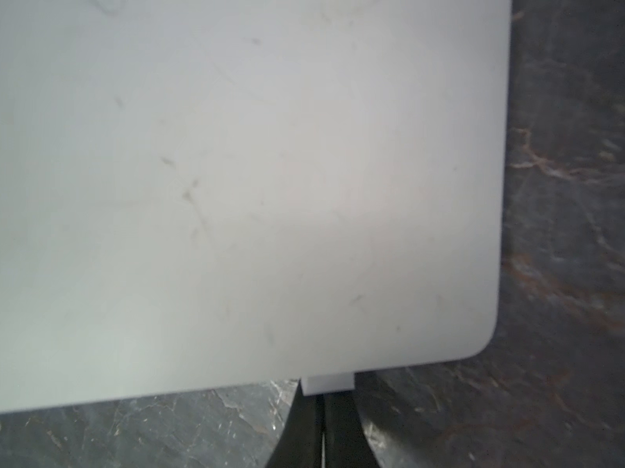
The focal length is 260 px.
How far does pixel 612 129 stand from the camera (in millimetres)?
70

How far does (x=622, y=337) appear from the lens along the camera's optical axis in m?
0.072

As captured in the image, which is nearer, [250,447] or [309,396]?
[309,396]

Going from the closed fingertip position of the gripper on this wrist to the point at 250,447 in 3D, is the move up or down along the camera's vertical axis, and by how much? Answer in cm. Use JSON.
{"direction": "down", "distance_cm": 3.5}

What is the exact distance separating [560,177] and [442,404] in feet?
0.249

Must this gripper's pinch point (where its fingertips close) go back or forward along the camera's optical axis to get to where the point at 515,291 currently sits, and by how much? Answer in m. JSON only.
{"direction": "back", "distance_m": 0.017}

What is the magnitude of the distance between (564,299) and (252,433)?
0.122m

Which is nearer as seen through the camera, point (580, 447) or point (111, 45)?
point (111, 45)

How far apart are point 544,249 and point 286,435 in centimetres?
8.7

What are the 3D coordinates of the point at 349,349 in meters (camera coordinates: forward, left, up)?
(0.084, -0.012, -0.034)

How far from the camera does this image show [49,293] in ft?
0.196

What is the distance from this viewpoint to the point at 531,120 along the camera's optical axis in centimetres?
7.6

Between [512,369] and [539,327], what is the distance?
15mm

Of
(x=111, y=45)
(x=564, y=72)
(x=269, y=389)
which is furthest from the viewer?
(x=269, y=389)

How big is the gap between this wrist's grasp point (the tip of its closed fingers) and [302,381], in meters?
0.019

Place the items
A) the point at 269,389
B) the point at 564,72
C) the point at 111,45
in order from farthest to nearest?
1. the point at 269,389
2. the point at 564,72
3. the point at 111,45

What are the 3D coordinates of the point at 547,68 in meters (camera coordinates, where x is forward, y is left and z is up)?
(0.074, -0.070, 0.046)

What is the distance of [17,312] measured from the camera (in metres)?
0.061

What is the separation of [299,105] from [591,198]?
86mm

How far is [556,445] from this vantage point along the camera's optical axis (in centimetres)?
7.8

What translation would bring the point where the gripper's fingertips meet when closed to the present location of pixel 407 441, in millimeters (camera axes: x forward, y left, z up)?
(-5, -29, -19)

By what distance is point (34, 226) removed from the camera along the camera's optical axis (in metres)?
0.055

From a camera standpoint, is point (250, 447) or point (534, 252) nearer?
point (534, 252)

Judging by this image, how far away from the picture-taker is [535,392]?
0.259ft

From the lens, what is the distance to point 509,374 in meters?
0.081

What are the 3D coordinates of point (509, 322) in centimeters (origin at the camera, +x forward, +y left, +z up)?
(8.0, -6.1, -2.6)
